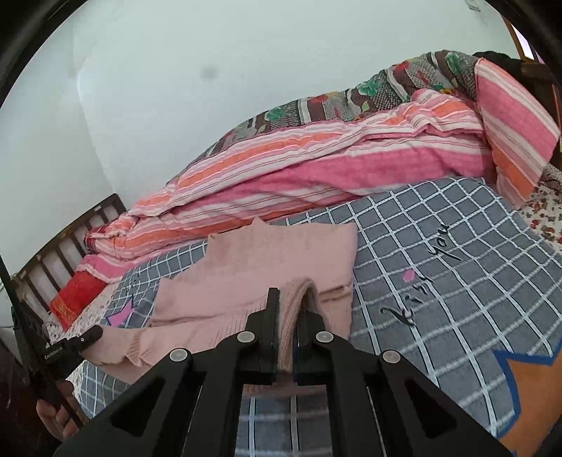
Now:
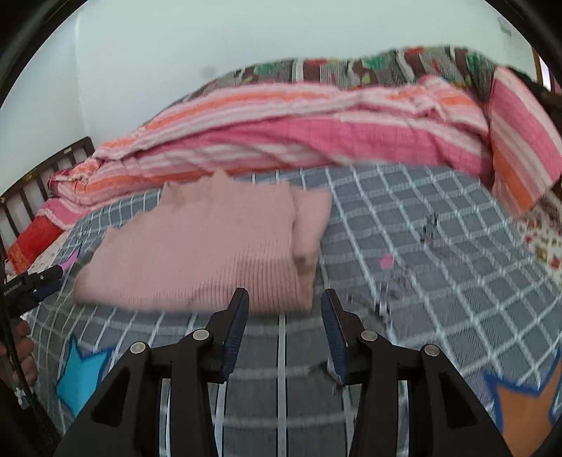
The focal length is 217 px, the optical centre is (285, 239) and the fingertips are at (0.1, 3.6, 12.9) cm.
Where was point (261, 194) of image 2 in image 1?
[296, 234]
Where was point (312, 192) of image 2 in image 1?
[339, 225]
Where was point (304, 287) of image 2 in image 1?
[345, 309]
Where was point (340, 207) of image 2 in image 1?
[365, 234]
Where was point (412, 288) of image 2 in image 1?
[430, 292]
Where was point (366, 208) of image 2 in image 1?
[386, 230]
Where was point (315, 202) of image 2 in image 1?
[343, 233]
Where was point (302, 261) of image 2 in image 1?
[341, 288]
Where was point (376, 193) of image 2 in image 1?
[393, 216]
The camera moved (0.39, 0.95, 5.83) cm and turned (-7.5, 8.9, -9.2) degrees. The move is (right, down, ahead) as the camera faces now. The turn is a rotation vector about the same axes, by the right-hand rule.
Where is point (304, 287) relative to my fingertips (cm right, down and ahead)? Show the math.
Match in image 1: (345, 309)
Lens distortion: small
Without the rotation = (345, 309) rotated by (7.5, -8.9, 9.2) degrees = (300, 283)
Disparity in x = 300 − 304 = -4 px, too small to triangulate
Depth by eye ≈ 18.8 cm
Right of the camera = (x − centre x) × depth ÷ focal length = (304 − 285) × 18.8 ÷ 217 = 1.6 cm
Down from the camera = (y − centre y) × depth ÷ focal length = (287 − 239) × 18.8 ÷ 217 = 4.2 cm
From the fingertips = (right, down, depth) − fingertips = (1.6, 4.2, 18.8) − (0.1, 3.6, 12.9) = (1.5, 0.6, 5.9) cm
Between the fingers? no
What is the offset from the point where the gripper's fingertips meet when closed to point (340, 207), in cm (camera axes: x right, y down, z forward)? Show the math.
Match in image 1: (365, 234)
Lens distortion: too large to triangulate
Depth by eye ≈ 29.9 cm
Right of the camera ≈ 7.9 cm
Down from the camera ≈ -4.5 cm
From the fingertips = (right, down, depth) − fingertips = (7.9, -4.5, 29.9) − (0.1, 3.6, 12.9) = (7.8, -8.1, 17.0) cm
Between the fingers? no
